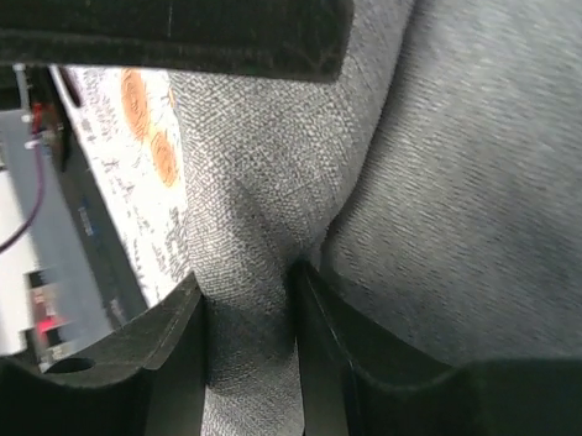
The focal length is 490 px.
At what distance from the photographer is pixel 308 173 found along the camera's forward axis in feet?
0.368

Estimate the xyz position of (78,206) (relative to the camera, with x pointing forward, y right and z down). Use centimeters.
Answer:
(42.4, -19.1, -1.0)

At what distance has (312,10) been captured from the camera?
0.063 metres

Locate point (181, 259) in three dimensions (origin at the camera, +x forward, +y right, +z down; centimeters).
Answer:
(24.6, -5.6, 2.1)

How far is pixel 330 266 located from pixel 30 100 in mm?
409

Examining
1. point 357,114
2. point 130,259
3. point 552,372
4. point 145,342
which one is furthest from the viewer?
point 130,259

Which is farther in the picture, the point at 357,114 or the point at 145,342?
the point at 357,114

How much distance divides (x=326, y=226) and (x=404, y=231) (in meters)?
0.021

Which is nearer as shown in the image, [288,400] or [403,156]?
[403,156]

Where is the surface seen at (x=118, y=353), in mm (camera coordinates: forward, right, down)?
(78, -28, 22)

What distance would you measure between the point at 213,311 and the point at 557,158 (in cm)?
8.2

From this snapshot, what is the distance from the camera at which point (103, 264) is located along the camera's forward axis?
1.286 ft

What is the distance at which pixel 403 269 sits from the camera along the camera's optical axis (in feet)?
0.405

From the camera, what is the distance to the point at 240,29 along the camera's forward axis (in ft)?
0.197

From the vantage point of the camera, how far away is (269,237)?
118 mm

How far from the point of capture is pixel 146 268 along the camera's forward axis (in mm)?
297

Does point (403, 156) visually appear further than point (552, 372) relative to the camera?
Yes

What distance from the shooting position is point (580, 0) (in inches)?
3.11

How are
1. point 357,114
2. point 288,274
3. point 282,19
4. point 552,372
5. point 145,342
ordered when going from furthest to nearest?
point 288,274, point 357,114, point 145,342, point 282,19, point 552,372

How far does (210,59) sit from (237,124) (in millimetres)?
45

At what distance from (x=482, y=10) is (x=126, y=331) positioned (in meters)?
0.090

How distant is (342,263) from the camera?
14.2 centimetres

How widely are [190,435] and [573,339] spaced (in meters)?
0.076
